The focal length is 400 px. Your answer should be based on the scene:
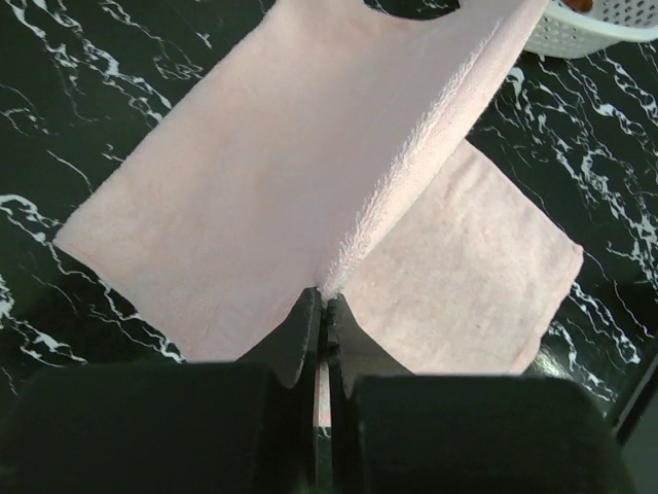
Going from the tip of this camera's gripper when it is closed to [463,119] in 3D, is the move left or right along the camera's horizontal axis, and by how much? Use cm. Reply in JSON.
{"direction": "right", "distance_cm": 5.6}

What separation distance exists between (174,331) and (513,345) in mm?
331

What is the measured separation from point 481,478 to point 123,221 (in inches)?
13.44

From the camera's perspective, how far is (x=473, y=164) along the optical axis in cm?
42.0

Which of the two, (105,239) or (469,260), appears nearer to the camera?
(105,239)

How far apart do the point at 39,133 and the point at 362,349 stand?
1.117 ft

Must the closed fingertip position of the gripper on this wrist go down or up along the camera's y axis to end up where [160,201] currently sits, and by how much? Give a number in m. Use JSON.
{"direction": "up", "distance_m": 0.060}

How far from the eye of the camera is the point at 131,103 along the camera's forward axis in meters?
0.33

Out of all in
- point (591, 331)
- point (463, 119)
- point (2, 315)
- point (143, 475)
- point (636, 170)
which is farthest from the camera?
point (636, 170)

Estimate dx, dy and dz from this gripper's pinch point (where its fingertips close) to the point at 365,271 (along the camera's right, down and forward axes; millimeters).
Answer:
(34, 0, 224)

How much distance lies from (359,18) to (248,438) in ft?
1.38

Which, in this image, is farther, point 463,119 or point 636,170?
point 636,170

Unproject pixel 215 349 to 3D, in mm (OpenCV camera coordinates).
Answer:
(-89, 76, 310)

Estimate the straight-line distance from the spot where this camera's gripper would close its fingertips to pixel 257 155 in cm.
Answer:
22.6

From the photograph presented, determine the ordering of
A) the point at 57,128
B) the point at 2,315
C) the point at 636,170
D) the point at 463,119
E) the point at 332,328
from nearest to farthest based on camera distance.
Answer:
the point at 332,328, the point at 463,119, the point at 2,315, the point at 57,128, the point at 636,170

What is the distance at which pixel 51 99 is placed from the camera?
1.029 ft

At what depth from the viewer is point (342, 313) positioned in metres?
0.12

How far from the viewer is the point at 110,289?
314 mm

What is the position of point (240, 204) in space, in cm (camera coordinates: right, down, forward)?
(-7.5, -3.8, 33.2)

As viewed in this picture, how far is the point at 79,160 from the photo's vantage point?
12.43 inches

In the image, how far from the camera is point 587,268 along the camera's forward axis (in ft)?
1.50

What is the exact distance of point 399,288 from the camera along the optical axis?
0.38m

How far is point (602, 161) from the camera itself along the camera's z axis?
0.48 m

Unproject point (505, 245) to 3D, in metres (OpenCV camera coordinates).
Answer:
(0.185, -0.006, 0.423)

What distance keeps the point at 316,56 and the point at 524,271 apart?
1.003ft

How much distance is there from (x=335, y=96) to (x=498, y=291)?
25.4cm

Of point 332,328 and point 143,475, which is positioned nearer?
point 143,475
